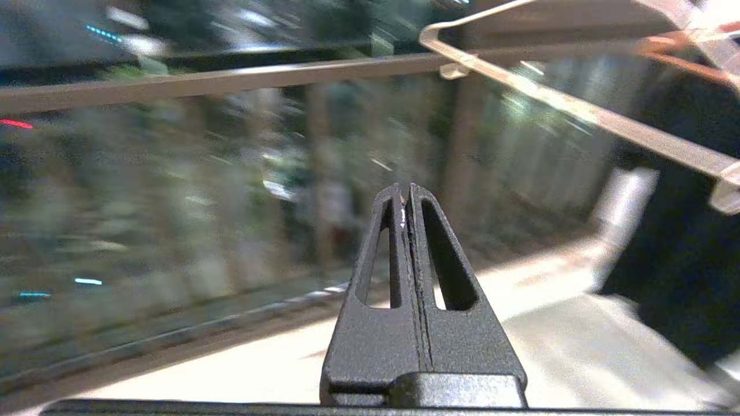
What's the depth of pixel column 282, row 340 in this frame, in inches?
44.7
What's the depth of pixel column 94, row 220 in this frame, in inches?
30.1
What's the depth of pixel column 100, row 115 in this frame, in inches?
27.9
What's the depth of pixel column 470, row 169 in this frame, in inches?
40.7
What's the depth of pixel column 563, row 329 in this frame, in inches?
59.2
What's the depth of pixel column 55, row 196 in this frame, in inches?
27.9
